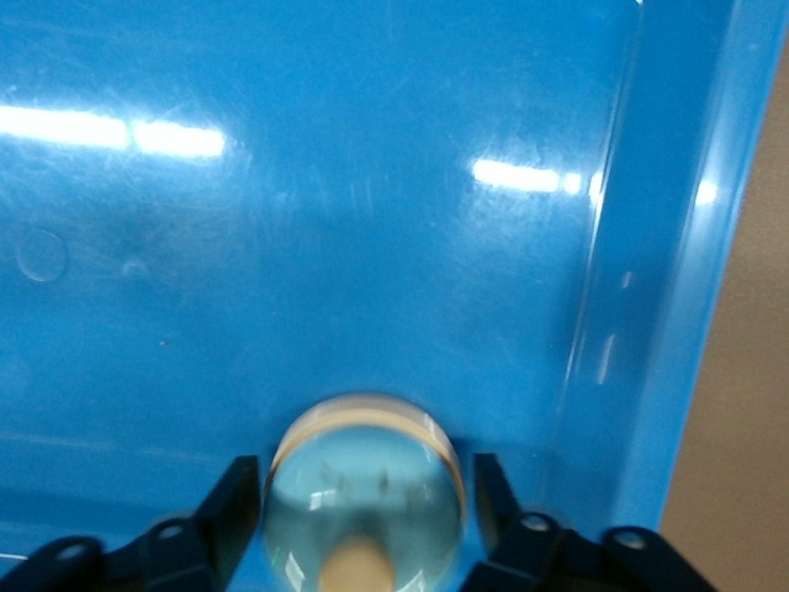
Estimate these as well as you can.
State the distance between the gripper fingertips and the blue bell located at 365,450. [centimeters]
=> 3.7 cm
